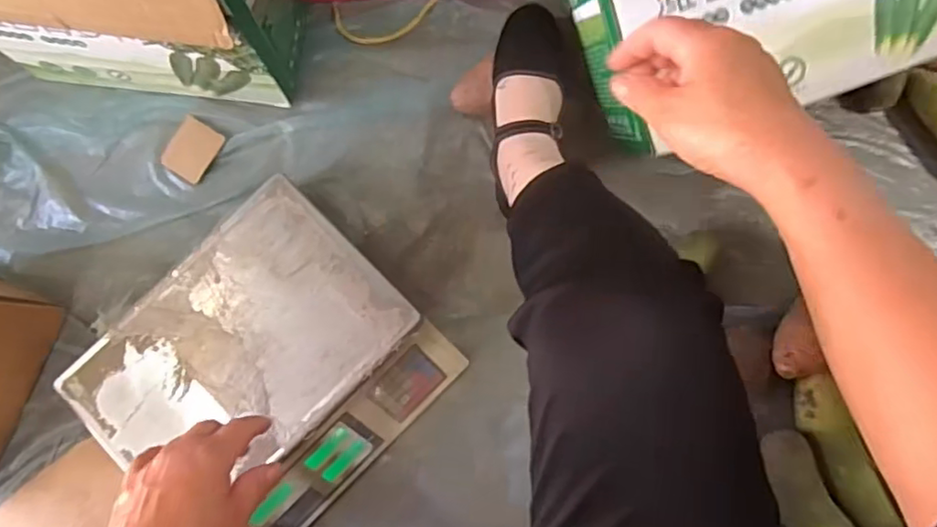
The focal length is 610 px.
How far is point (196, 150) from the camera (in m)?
0.781
